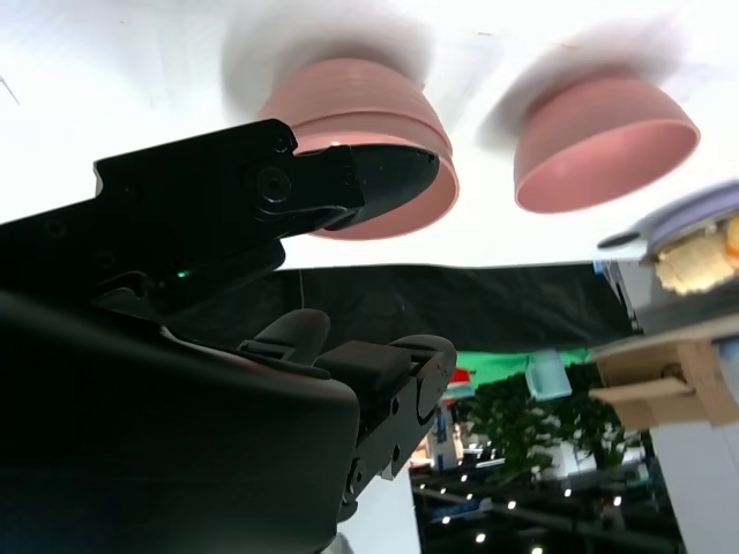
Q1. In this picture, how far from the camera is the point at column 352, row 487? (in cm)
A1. 10.1 cm

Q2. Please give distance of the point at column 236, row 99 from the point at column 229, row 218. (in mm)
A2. 219 mm

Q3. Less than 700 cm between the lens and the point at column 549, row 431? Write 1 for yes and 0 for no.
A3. 1

